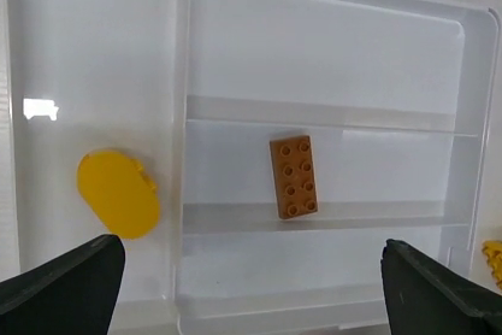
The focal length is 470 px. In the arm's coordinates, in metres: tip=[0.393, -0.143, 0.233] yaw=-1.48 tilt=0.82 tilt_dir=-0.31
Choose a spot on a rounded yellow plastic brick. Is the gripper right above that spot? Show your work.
Rounded yellow plastic brick: pixel (114, 184)
Going straight down, the gripper lands at: (151, 181)
Offset right in the picture: about -0.023 m
Offset up in the picture: about -0.001 m
Picture right, in the arm's axes = (cos(yaw), sin(yaw)) = (cos(-1.48), sin(-1.48)) = (0.091, -0.996)
Picture up, in the arm's axes = (-sin(yaw), cos(yaw)) = (0.996, 0.091)
Move = offset right * picture right + offset up * picture up = -0.023 * (0.091, -0.996) + (-0.001) * (0.996, 0.091) = (-0.003, 0.023) m
New position = tip + move = (0.393, -0.143) + (-0.003, 0.023) = (0.390, -0.120) m
Length of the move = sqrt((-0.003)^2 + 0.023^2) = 0.023 m
Lined up (within 0.02 m)? 0.023 >= 0.02, so no
